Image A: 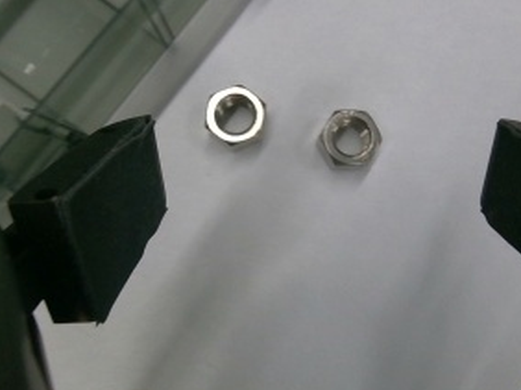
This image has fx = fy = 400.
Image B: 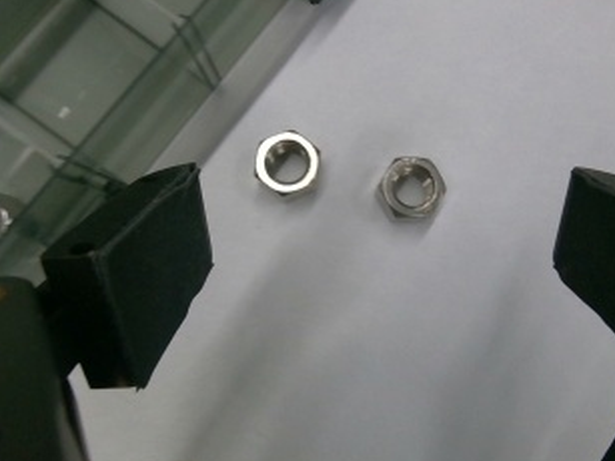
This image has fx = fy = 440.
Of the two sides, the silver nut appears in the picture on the right.
